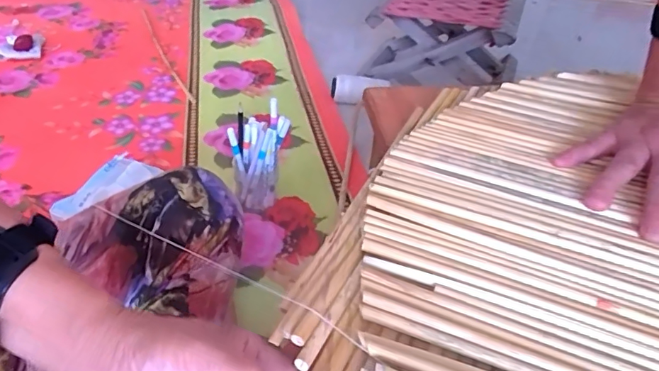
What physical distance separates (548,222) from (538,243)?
25mm

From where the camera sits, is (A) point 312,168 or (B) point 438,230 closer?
(B) point 438,230

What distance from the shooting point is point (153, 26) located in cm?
120.4

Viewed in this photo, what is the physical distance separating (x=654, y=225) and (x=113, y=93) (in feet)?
2.830

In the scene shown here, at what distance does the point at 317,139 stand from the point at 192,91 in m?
0.287

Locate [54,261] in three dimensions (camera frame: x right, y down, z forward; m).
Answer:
(-0.169, 0.047, 0.284)

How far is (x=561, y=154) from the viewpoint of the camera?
424mm

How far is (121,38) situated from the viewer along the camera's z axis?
3.715 feet

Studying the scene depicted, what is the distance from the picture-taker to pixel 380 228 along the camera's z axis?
34.6cm

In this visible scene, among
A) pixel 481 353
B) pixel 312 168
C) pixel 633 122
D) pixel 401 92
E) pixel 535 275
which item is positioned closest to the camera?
pixel 481 353

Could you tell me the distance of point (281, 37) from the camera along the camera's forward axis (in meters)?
1.140

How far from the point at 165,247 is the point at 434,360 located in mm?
268

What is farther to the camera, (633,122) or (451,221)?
(633,122)

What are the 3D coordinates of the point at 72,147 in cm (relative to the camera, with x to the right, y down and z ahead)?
(-44.3, -6.6, 78.8)

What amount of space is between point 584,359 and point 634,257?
0.316 feet

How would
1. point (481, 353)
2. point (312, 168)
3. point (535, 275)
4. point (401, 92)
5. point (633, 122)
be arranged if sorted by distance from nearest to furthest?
point (481, 353) → point (535, 275) → point (633, 122) → point (401, 92) → point (312, 168)

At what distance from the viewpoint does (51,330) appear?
26.9cm

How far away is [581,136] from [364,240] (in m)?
0.231

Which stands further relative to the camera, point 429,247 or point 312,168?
point 312,168

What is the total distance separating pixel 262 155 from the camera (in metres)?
0.635

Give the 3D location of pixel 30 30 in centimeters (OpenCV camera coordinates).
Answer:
(-75.1, -38.7, 110.9)

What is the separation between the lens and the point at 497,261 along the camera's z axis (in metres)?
0.331

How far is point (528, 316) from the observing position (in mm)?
299
